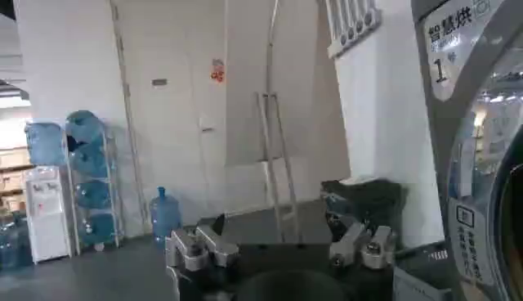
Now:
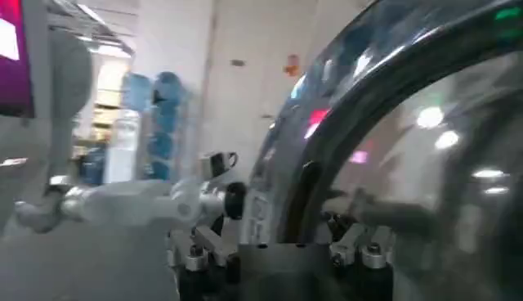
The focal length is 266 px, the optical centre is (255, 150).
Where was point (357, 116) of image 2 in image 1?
out of view
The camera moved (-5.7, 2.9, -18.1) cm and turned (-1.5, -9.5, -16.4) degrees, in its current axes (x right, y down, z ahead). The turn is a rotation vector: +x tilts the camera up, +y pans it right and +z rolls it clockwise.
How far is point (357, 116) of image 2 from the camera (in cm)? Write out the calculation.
Match in image 1: out of view, so can't triangulate
Depth by eye ≈ 18.3 cm
